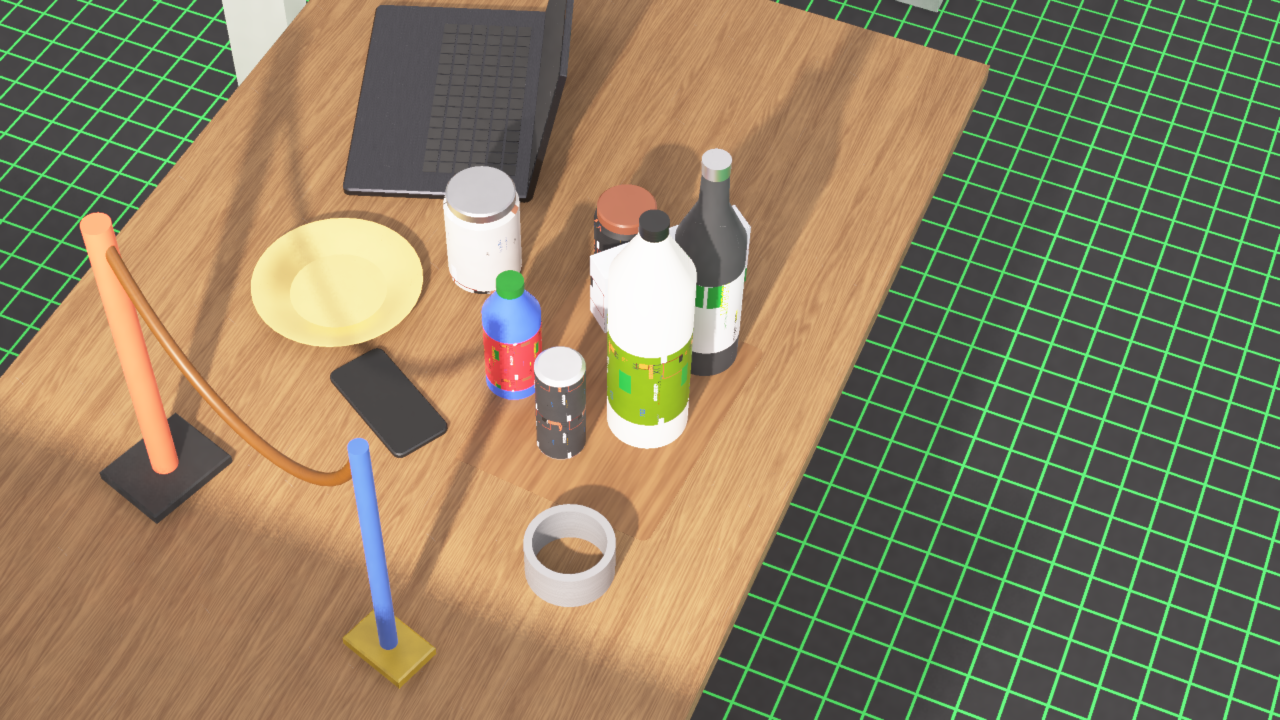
- the jar at [482, 228] vs the surface at [410, 37] nearer: jar at [482, 228]
- camera range to the surface at [295, 238] (feet): 7
- the bottle at [715, 266] camera depth (feet): 7
- greater camera distance (the surface at [450, 96], the surface at [993, 336]): surface at [993, 336]
- the phone at [388, 403] distance from lens (feet): 7
- 3D dist the bottle at [715, 266] to the jar at [482, 228] (feet): 1
- the surface at [746, 108] distance from viewpoint (feet): 8
- the surface at [109, 349] camera distance (feet): 7
